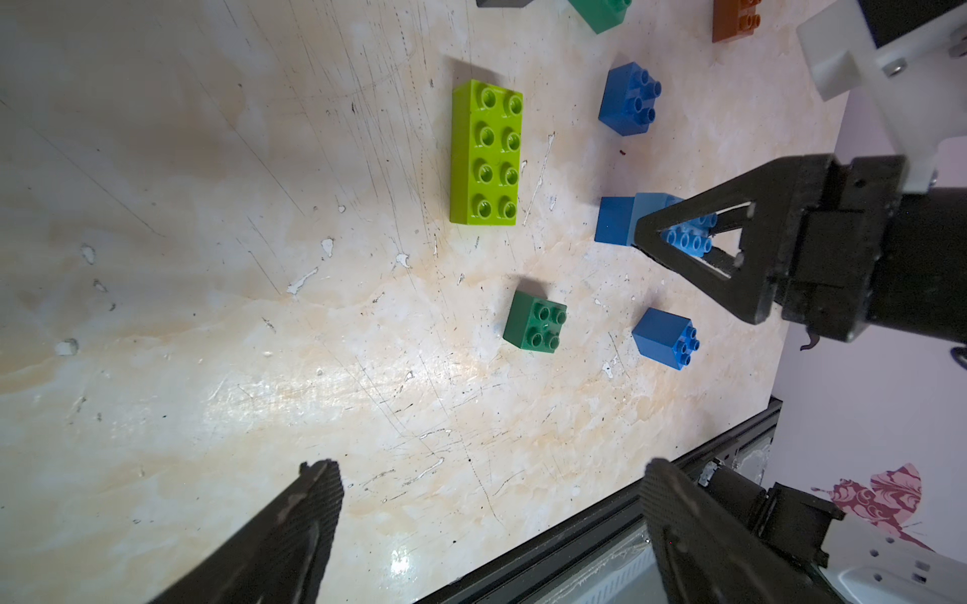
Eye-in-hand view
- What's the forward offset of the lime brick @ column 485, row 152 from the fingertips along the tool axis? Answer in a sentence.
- The fingertips would come level with the lime brick @ column 485, row 152 after a forward move of 0.12 m.
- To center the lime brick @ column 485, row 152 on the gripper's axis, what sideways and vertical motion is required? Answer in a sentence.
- The planar move that aligns the end effector with the lime brick @ column 485, row 152 is 0.00 m left and 0.07 m up.
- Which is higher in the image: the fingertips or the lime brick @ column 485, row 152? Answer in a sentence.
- The lime brick @ column 485, row 152 is higher in the image.
